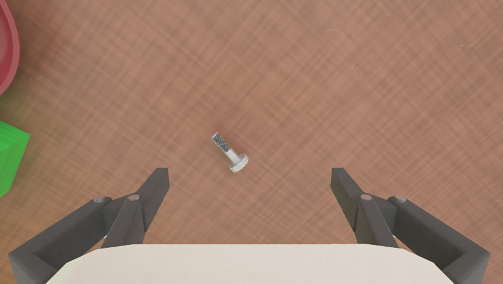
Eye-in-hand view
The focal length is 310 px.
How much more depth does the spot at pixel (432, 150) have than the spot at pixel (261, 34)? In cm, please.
3.5 centimeters.
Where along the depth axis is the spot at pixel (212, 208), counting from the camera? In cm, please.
22.9 centimeters.
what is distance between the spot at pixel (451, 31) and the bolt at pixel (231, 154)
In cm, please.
15.8 centimeters.
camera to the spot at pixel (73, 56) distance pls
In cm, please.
18.5 centimeters.
